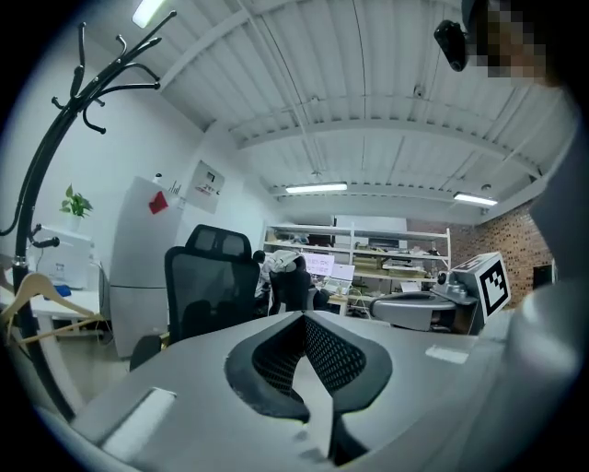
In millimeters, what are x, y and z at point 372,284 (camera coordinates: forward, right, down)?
(2398, 1427, 886)

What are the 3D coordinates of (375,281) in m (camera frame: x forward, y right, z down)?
(2.387, 1.476, 0.832)

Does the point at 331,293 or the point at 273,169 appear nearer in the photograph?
the point at 331,293

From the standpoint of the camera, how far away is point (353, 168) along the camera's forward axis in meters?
2.29

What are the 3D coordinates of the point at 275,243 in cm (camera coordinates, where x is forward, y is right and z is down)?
(299.1, -47.2, 12.8)

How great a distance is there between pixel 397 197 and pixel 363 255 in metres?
1.76

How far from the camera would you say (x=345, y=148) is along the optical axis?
1.89 metres

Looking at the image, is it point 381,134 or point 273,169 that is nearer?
point 381,134

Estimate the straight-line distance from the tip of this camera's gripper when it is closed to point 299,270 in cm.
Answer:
119.3

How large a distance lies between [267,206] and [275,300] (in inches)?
92.37

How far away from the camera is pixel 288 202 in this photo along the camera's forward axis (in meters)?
3.69

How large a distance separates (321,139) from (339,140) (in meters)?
0.26

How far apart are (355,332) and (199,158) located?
2.10 metres

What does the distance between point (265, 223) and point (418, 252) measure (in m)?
3.18

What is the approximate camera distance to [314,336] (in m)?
0.09

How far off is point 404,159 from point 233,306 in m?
2.86

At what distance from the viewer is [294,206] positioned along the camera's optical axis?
3.62 metres

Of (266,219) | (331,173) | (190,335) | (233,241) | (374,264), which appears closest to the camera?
(190,335)

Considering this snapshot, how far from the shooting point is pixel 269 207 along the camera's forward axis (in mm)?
3301

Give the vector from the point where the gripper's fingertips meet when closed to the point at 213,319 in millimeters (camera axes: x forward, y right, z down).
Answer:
(464, -428, 353)

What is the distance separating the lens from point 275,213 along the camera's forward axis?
11.744 feet

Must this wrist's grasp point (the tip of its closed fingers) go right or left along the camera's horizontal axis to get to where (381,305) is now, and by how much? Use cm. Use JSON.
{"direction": "right", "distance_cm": 9.6}

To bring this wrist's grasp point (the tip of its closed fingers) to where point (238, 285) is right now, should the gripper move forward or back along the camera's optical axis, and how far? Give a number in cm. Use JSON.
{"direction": "forward", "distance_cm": 61.1}

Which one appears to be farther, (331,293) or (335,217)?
(335,217)

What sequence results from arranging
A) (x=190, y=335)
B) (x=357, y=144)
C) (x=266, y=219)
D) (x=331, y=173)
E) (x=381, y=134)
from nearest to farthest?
(x=190, y=335), (x=381, y=134), (x=357, y=144), (x=331, y=173), (x=266, y=219)

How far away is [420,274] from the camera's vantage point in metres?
1.92

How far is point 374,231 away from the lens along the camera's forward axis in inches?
93.62
